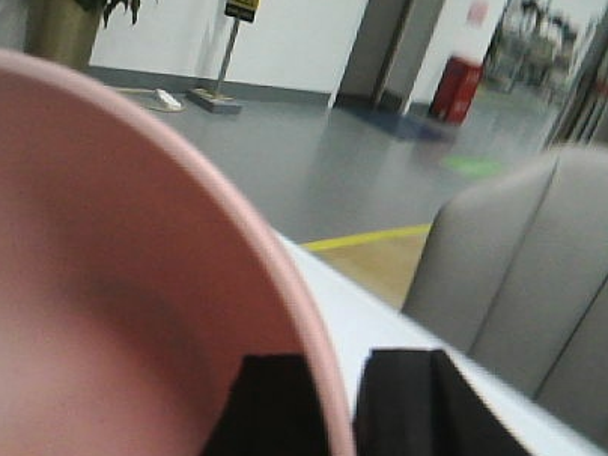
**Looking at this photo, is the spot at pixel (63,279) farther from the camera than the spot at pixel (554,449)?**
no

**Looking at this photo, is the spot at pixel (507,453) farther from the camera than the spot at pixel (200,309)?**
no

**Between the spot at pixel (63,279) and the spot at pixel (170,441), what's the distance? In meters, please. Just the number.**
0.040

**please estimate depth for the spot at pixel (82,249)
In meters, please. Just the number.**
0.150

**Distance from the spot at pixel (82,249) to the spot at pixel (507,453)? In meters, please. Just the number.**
0.095

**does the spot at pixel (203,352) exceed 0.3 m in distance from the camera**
no

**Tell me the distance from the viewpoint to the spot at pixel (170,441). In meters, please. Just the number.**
0.155

